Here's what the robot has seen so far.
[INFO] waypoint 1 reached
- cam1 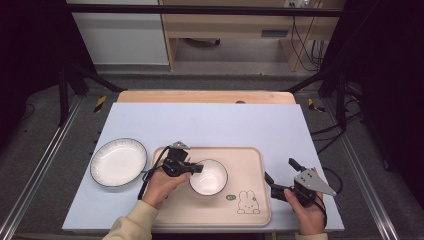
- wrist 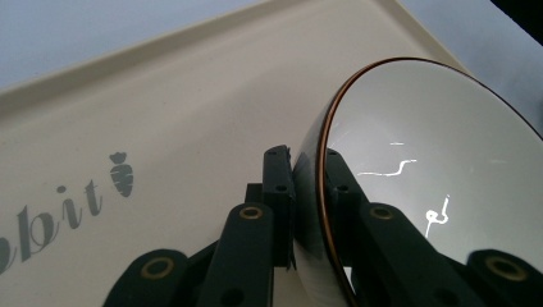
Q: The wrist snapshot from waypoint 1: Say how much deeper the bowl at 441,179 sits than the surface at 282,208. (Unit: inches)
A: The bowl at 441,179 is 2.2 inches farther back.
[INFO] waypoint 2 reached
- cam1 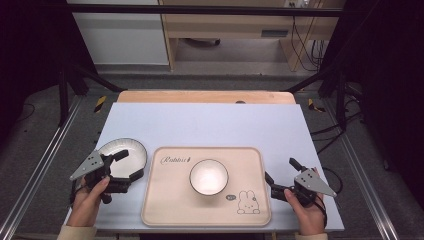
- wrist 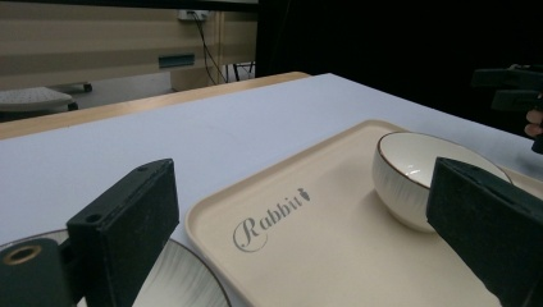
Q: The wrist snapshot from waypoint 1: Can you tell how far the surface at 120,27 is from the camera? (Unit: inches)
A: 5.8 inches or so.
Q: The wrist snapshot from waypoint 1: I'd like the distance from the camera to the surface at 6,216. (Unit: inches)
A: It's about 3.8 inches away.
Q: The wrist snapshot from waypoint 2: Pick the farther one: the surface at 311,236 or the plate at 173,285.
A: The surface at 311,236, by depth.
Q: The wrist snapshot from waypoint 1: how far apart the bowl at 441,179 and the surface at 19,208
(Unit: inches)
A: My estimate is 6.8 inches.
